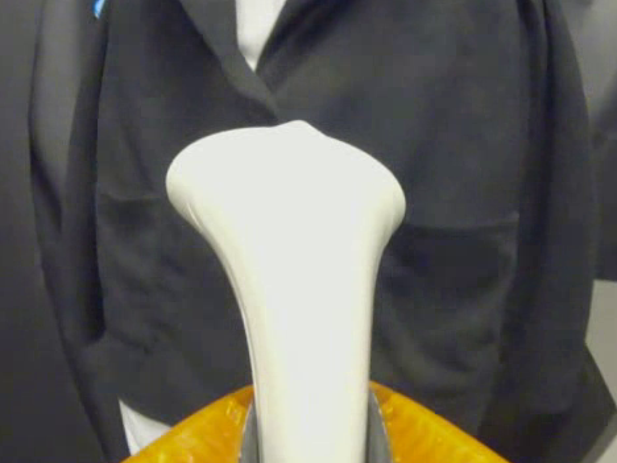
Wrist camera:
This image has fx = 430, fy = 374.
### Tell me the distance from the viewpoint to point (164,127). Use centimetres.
roughly 31.4 centimetres

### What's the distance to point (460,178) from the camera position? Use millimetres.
roughly 267 millimetres

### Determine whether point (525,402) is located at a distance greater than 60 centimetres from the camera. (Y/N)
N

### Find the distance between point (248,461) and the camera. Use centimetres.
roughly 9.3 centimetres

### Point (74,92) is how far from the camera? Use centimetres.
roughly 83.1 centimetres

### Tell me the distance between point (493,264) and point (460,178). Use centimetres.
roughly 7.0 centimetres

